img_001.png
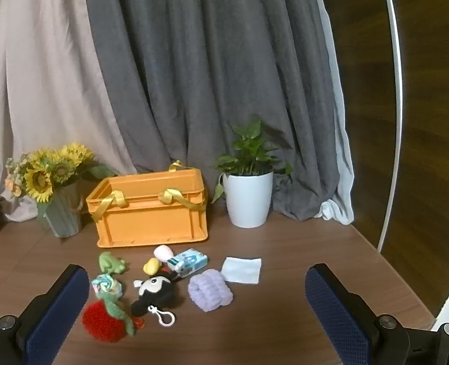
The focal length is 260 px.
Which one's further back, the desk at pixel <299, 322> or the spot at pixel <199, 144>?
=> the spot at pixel <199, 144>
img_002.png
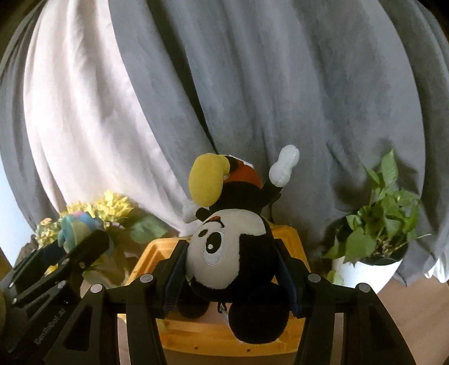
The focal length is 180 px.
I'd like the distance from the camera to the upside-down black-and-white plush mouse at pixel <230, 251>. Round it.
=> 3 inches
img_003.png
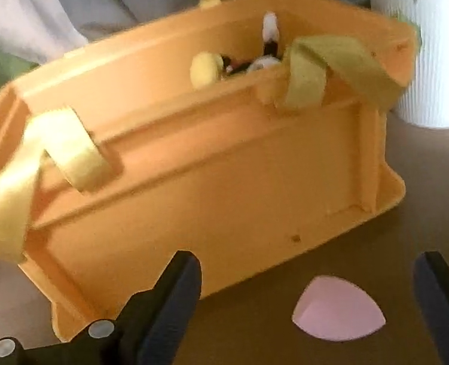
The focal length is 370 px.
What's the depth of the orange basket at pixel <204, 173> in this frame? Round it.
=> 8 inches
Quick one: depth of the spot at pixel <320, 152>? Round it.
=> 9 inches
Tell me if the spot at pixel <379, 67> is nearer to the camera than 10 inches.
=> yep
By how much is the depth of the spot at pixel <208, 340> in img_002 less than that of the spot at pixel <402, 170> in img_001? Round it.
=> 9 inches
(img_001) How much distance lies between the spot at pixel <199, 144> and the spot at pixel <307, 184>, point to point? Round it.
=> 13 inches
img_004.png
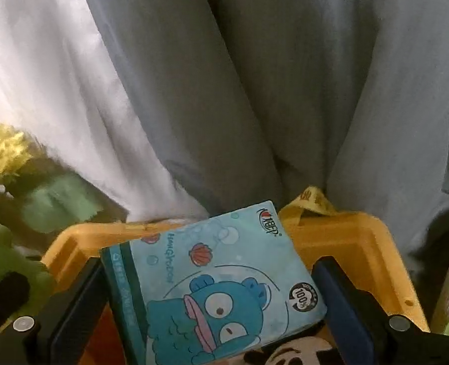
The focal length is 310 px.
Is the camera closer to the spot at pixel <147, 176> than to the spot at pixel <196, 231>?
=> nope
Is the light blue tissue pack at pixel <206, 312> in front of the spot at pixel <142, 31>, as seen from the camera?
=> yep
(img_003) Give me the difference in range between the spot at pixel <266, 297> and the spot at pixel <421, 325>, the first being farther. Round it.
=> 2 inches
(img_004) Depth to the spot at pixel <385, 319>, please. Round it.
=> 3 inches
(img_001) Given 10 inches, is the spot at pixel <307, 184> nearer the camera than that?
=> nope
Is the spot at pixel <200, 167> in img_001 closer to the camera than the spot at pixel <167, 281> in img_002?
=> nope
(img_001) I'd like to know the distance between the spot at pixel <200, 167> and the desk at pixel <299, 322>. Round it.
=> 21 inches
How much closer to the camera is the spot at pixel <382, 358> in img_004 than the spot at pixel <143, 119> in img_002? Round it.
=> 12 inches
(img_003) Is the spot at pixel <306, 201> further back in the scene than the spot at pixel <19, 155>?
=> yep
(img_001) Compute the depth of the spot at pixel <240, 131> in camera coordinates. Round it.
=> 27 inches
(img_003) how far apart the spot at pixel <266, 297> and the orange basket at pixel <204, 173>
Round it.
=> 4 inches
